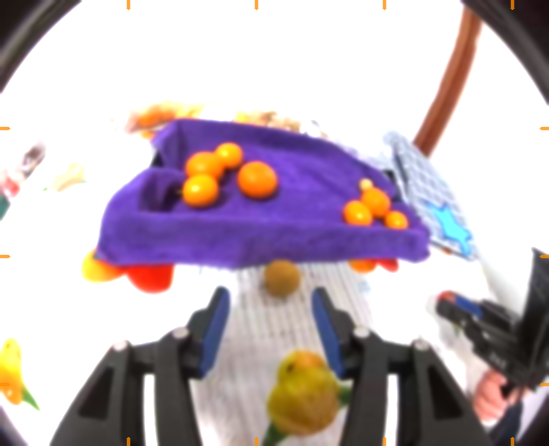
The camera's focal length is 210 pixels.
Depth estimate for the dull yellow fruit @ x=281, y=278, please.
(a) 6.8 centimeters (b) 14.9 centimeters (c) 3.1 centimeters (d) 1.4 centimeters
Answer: b
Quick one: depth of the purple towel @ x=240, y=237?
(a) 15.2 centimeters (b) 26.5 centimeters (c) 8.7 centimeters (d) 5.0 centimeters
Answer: a
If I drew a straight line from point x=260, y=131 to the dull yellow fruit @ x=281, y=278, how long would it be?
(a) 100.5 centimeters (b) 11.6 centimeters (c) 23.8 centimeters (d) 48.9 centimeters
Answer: c
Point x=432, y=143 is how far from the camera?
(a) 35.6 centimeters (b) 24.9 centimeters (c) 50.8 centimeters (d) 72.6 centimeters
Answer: c
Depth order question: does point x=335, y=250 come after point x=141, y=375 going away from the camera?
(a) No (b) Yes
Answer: b
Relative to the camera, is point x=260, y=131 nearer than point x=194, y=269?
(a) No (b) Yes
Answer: a
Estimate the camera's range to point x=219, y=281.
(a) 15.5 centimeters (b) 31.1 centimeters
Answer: a
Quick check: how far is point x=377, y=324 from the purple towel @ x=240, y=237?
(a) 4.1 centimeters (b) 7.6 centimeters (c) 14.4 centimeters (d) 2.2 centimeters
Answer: c
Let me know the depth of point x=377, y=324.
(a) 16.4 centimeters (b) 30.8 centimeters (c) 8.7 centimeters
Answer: a
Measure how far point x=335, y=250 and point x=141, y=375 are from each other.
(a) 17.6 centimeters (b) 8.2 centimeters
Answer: a
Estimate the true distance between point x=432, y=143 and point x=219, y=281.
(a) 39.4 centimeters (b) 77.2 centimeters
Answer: b
